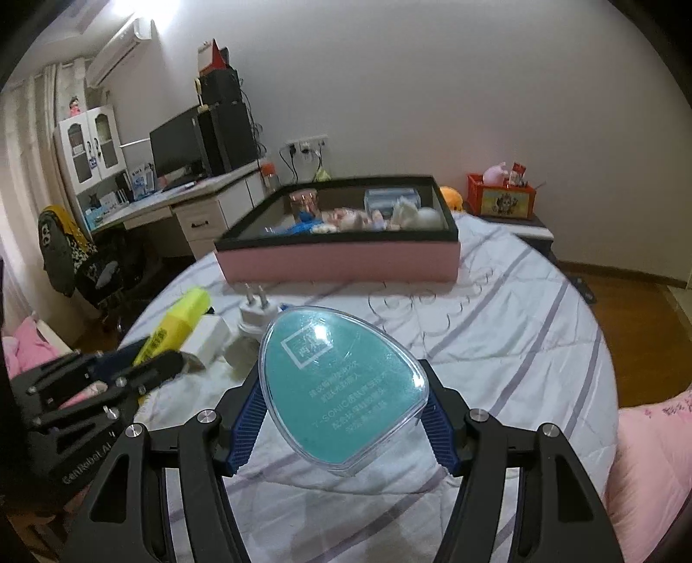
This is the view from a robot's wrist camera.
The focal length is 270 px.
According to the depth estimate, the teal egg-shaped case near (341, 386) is 87 mm from the camera.
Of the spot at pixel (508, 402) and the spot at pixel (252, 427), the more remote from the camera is the spot at pixel (508, 402).
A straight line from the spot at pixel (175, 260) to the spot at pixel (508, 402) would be 2550 mm long.
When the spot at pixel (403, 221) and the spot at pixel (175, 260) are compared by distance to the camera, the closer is the spot at pixel (403, 221).
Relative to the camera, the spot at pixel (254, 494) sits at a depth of 122 mm.
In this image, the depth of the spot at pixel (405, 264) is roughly 258 mm.
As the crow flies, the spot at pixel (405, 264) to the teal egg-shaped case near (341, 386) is 193 mm.
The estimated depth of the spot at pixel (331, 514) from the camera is 110 mm.
